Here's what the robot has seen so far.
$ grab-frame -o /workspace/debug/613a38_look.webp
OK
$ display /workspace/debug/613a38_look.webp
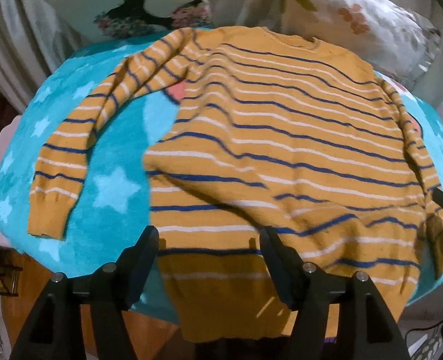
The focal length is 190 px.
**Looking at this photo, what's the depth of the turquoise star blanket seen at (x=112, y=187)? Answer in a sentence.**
The z-distance from the camera to the turquoise star blanket seen at (x=112, y=187) is 0.177m.

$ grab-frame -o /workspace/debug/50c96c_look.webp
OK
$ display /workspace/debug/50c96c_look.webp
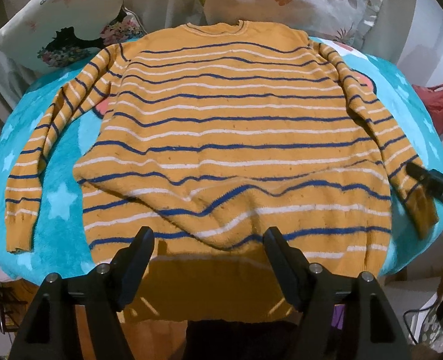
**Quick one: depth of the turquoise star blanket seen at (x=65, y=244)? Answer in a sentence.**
The range from the camera to the turquoise star blanket seen at (x=65, y=244) is 0.154m.

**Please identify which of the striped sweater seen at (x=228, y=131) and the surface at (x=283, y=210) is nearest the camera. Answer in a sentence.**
When the striped sweater seen at (x=228, y=131) and the surface at (x=283, y=210) are compared by distance to the camera, the closer is the surface at (x=283, y=210).

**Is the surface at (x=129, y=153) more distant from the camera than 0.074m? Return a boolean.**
true

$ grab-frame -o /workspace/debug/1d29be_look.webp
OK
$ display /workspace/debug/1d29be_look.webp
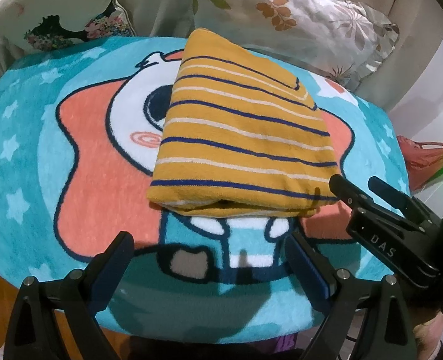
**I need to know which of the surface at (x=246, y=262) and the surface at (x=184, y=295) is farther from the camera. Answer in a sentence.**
Looking at the surface at (x=246, y=262) and the surface at (x=184, y=295), the one further back is the surface at (x=246, y=262).

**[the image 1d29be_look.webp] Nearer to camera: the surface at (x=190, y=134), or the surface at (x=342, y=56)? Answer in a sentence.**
Comparing the surface at (x=190, y=134) with the surface at (x=342, y=56), the nearer to the camera is the surface at (x=190, y=134).

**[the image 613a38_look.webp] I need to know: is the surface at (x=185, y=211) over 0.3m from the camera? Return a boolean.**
false

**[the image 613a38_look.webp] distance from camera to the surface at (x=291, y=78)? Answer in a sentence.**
The surface at (x=291, y=78) appears at a camera distance of 0.236m.

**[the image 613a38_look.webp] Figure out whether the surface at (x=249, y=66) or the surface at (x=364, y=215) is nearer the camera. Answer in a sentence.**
Comparing the surface at (x=364, y=215) with the surface at (x=249, y=66), the nearer to the camera is the surface at (x=364, y=215).

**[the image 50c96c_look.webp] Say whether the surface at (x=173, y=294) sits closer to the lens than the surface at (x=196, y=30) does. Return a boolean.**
true

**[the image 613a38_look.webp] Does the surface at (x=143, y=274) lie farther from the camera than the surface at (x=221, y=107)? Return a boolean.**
false

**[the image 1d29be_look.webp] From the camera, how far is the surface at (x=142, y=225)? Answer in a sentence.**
Measured from the camera, the surface at (x=142, y=225) is 0.184m away.

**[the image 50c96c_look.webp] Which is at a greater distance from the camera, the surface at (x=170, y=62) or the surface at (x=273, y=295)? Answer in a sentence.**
When the surface at (x=170, y=62) and the surface at (x=273, y=295) are compared by camera distance, the farther is the surface at (x=170, y=62).

